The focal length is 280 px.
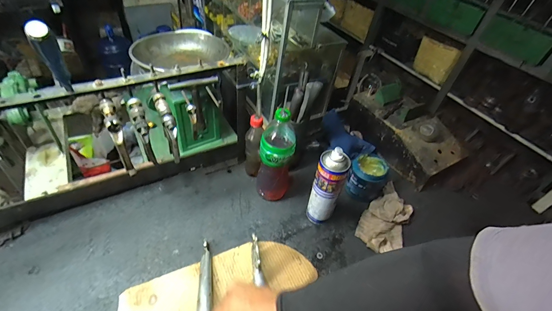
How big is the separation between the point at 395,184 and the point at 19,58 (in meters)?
2.70

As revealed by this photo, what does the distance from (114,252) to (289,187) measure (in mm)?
436

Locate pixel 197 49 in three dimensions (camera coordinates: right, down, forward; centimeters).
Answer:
(-23.4, -31.6, 83.7)

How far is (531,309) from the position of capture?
23.8cm

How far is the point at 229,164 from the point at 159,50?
383mm

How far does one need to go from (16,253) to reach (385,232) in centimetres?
82.3

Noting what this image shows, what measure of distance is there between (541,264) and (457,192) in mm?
628

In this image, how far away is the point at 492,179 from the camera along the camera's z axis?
5.108 feet

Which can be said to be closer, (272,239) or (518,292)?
(518,292)

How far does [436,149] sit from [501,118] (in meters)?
0.86

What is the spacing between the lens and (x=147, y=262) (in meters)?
0.61

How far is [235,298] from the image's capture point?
448mm

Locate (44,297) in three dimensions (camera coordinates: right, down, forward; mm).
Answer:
(-449, 274, 545)

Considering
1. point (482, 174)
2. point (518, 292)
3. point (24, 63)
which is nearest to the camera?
point (518, 292)

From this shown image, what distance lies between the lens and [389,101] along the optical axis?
905mm

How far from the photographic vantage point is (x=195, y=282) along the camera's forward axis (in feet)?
1.91

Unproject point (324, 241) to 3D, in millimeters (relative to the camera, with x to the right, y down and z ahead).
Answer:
(117, 208, 678)

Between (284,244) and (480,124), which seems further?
(480,124)

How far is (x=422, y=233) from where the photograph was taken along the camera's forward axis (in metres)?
0.80

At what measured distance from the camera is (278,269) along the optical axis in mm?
617

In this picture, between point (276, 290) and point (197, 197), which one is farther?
point (197, 197)

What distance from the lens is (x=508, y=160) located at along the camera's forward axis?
4.814 ft

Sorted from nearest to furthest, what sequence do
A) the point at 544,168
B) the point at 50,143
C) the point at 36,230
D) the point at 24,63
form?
the point at 36,230 → the point at 50,143 → the point at 544,168 → the point at 24,63
